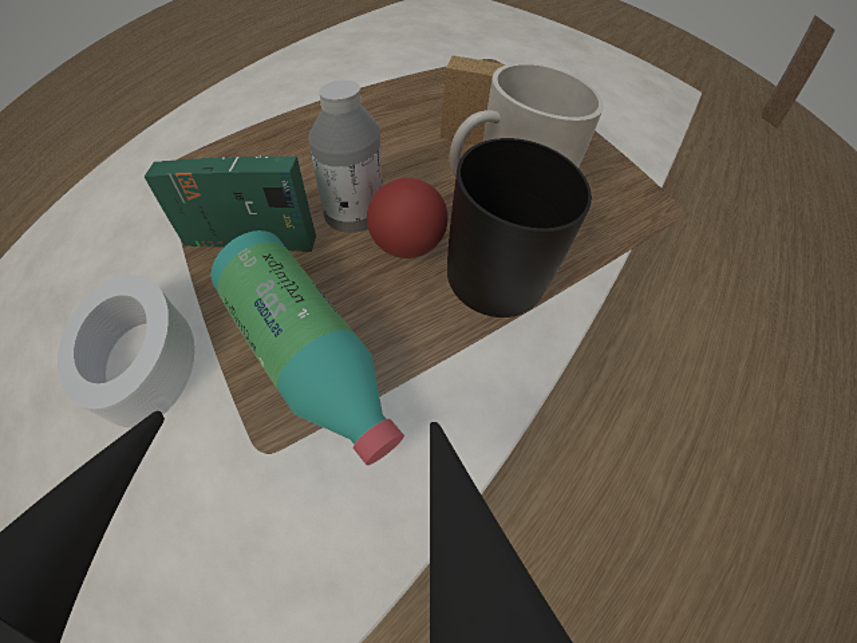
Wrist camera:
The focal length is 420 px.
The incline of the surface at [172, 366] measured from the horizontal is 90 degrees.
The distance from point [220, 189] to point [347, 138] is 4.3 inches.
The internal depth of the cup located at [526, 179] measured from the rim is 4.1 inches.
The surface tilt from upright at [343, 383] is 61 degrees.
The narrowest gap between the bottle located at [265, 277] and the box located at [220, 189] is 0.7 inches.
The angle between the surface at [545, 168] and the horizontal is 90 degrees.
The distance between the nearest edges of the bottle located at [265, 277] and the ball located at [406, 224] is 2.4 inches.
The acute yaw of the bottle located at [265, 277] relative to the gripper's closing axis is 50 degrees.
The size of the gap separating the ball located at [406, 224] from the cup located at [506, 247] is 0.2 inches.
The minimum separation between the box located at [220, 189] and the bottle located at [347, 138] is 0.7 inches.
